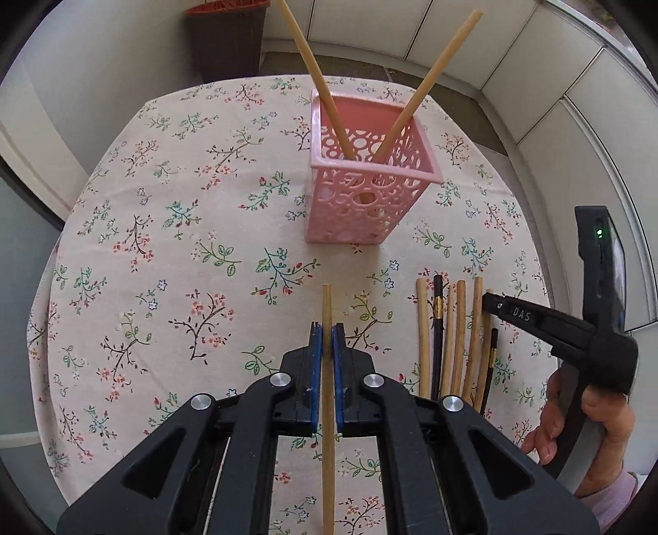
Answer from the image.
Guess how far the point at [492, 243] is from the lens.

25.5 cm.

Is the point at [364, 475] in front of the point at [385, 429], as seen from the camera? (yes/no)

no

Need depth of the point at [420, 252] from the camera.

Roughly 23.1 cm.

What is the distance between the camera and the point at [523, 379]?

I'd estimate 20.8 cm.

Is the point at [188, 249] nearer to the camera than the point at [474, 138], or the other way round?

The closer one is the point at [188, 249].

